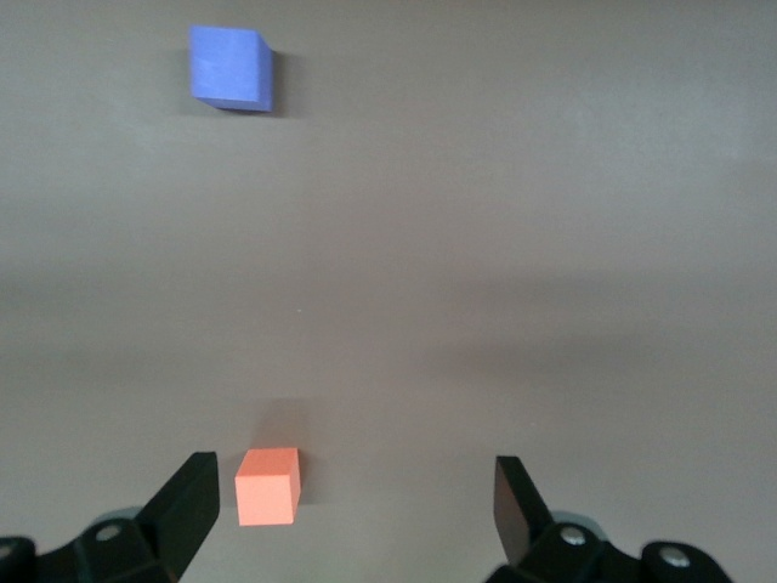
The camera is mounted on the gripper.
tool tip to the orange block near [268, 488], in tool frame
Left 12.3 centimetres / down 20.0 centimetres / forward 34.1 centimetres.

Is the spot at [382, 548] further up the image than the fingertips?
No.

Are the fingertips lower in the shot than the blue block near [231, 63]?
Yes.

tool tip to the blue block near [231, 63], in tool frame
Left 13.0 centimetres / up 23.5 centimetres / forward 28.5 centimetres.

